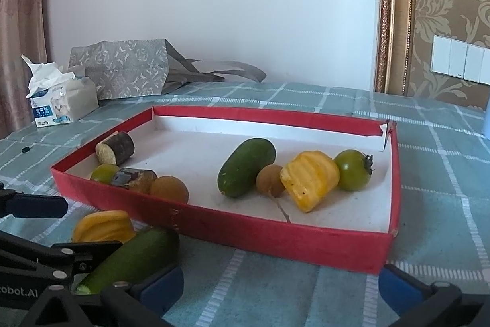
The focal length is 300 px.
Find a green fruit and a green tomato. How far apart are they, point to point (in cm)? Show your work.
Green fruit: at (105, 172), depth ≈ 22.9 cm
Green tomato: at (355, 165), depth ≈ 23.6 cm
Offset in the image plane ≈ 21.5 cm
Depth offset = 23.6 − 22.9 = 0.7 cm
Distance = √(offset in the image plane² + depth offset²) = √(21.5² + 0.7²) = 21.5 cm
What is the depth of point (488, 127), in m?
0.392
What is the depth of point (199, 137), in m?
0.356
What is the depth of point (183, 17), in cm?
73.3
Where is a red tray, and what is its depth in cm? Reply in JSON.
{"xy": [350, 220], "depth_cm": 22.1}
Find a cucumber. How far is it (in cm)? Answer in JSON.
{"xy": [237, 176], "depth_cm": 23.7}
